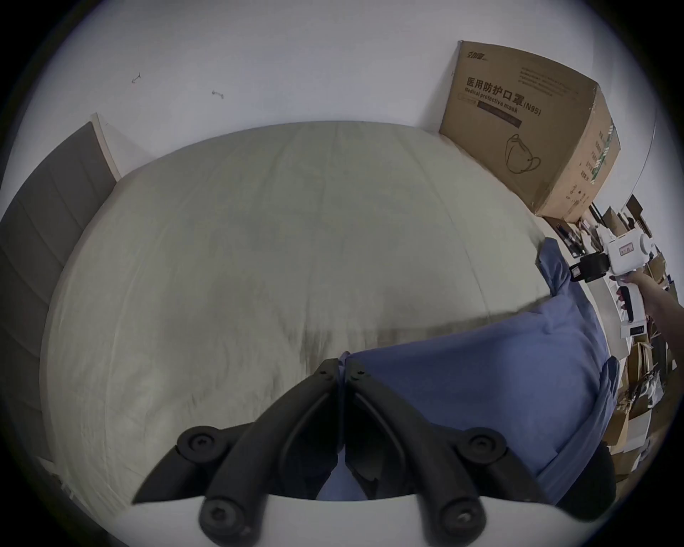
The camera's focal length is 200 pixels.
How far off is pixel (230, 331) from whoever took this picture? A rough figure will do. 0.18 m
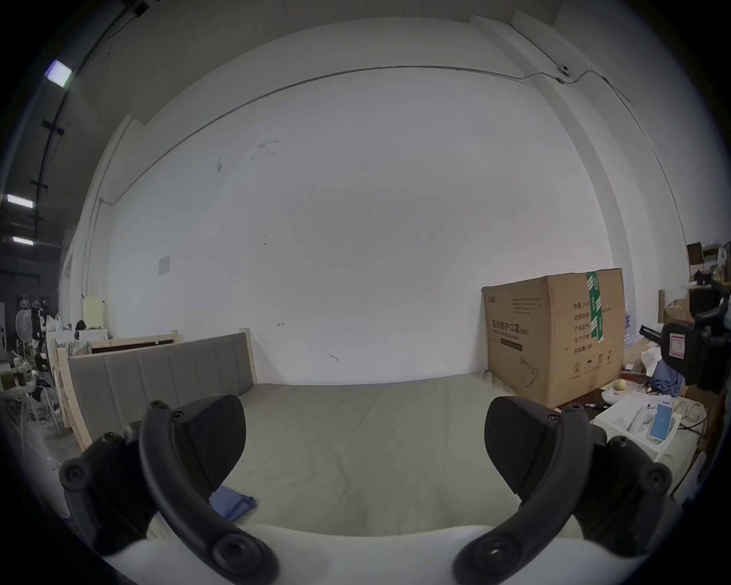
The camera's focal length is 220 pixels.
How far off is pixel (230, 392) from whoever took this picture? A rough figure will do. 0.99 m
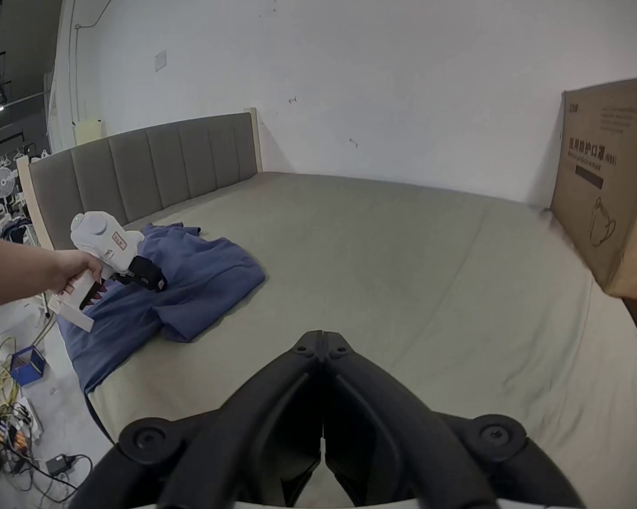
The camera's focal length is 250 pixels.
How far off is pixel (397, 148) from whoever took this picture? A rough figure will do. 0.99 m
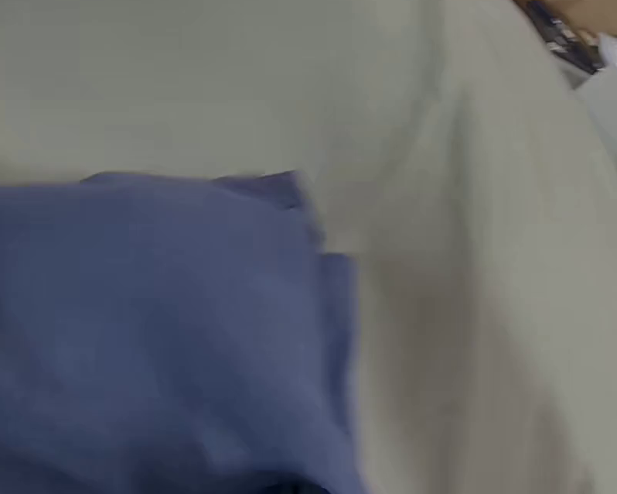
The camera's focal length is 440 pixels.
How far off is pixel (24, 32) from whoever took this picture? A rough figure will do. 0.14 m
